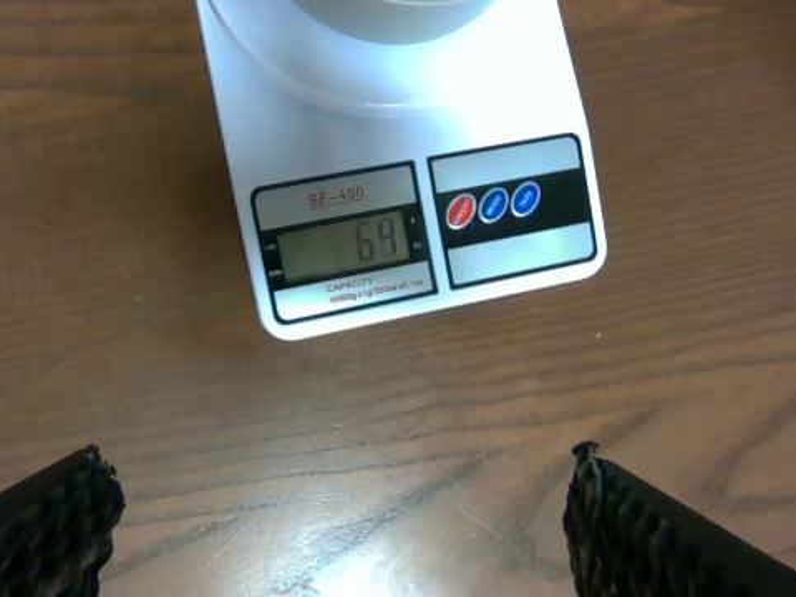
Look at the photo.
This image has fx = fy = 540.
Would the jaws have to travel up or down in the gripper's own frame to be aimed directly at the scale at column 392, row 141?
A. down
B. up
B.
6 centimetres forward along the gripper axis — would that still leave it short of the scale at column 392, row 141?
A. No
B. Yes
B.
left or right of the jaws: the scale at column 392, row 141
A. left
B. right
B.
